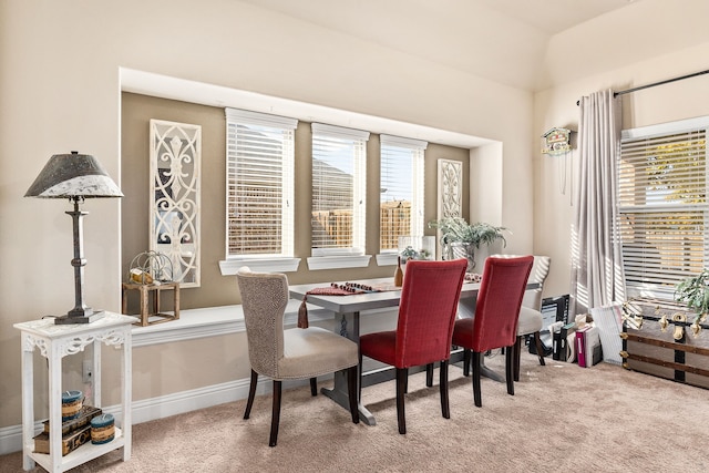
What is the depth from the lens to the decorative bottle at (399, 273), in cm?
346.5
